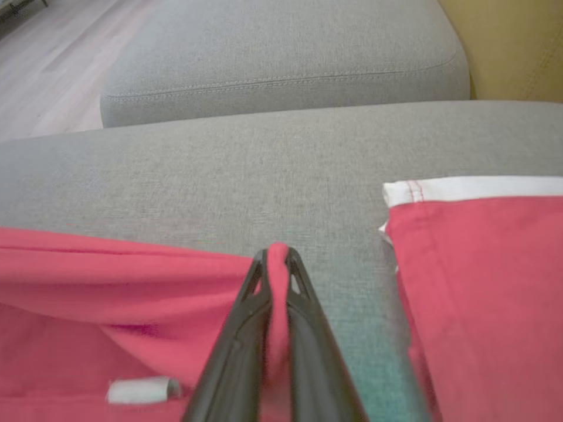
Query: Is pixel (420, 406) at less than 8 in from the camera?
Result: Yep.
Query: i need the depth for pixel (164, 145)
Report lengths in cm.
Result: Approximately 26.5 cm.
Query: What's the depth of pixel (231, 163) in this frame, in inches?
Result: Approximately 9.1 in.
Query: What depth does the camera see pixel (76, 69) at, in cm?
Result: Approximately 136.5 cm.
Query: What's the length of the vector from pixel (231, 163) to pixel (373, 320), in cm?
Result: Approximately 15.4 cm.
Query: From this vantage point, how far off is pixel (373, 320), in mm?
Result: Approximately 140 mm.
